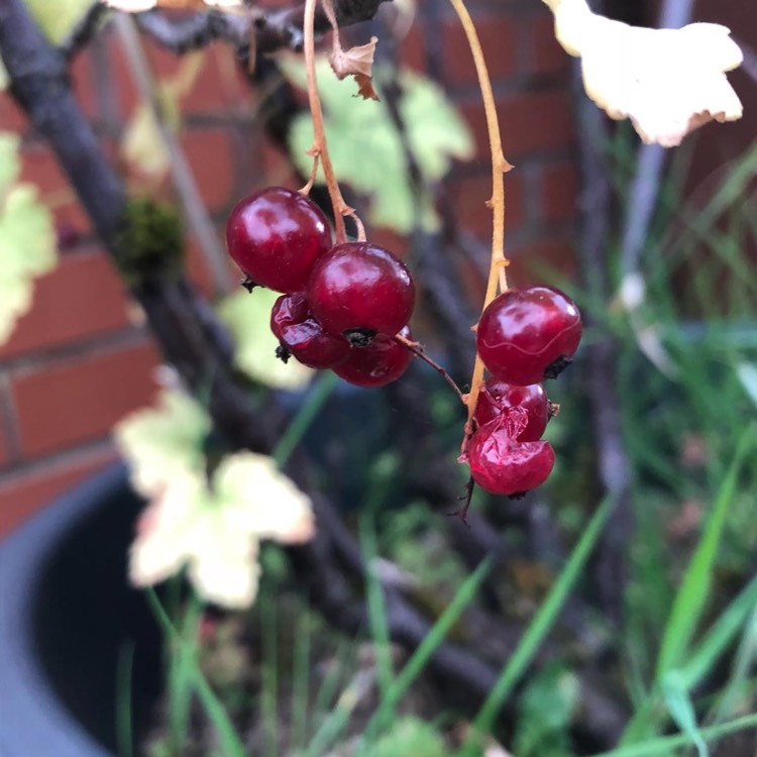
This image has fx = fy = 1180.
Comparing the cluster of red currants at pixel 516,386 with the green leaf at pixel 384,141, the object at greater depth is the green leaf.
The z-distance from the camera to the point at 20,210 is 17.5 centimetres.
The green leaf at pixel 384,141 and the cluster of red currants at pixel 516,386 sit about 10.5 centimetres from each other.
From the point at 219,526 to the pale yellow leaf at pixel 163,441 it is 2.8 centimetres.
